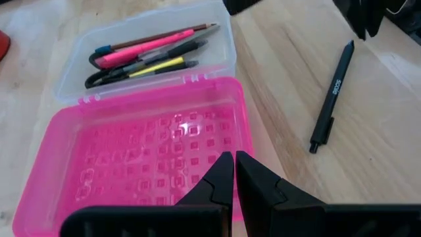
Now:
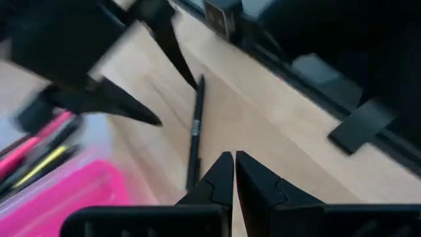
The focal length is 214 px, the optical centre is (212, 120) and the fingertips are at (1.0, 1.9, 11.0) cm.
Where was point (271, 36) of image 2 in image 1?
out of view
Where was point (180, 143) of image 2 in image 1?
[310, 96]
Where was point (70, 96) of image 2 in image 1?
out of view
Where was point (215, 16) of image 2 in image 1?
out of view
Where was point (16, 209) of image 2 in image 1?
[135, 92]
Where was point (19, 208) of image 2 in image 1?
[137, 92]
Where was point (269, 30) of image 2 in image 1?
out of view
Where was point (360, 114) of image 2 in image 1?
out of view
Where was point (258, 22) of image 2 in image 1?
out of view
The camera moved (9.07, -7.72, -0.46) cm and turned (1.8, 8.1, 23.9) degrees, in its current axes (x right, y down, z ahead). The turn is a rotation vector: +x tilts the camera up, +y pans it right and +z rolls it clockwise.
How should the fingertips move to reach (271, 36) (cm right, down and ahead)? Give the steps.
In image 1: out of view, so can't triangulate
Estimated depth ≈ 24.0 cm
Right of the camera = (x − centre x) × depth / focal length = (271 − 212) × 24.0 / 214 = 6.6 cm
Down from the camera = (y − centre y) × depth / focal length = (36 − 120) × 24.0 / 214 = -9.4 cm
From the fingertips = (right, down, depth) − fingertips = (6.6, -9.4, 24.0) − (1.0, 1.9, 11.0) = (5.6, -11.3, 13.0) cm
Between the fingers? no
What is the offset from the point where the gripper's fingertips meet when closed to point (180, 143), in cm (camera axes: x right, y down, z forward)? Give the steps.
In image 1: (310, 96)
Lens distortion: small
Without the rotation = (310, 96) rotated by (-1.8, -8.1, -23.9) degrees = (260, 74)
Shift in x = 260 − 180 = 80 px
Pixels from centre = 260 − 212 = 48 px
Depth = (focal length × move right − pixels from centre × move ahead) / shift = (214 × 9.07 − 48 × (-0.46)) / 80 = (1940.98 − (-22.08)) / 80 = 1963.06 / 80 = 24.5 cm
Right of the camera = (x − centre x) × depth / focal length = (180 − 212) × 24.5 / 214 = -3.7 cm
Down from the camera = (y − centre y) × depth / focal length = (143 − 120) × 24.5 / 214 = 2.6 cm
From the fingertips = (right, down, depth) − fingertips = (-3.7, 2.6, 24.5) − (1.0, 1.9, 11.0) = (-4.7, 0.7, 13.5) cm
Between the fingers? no
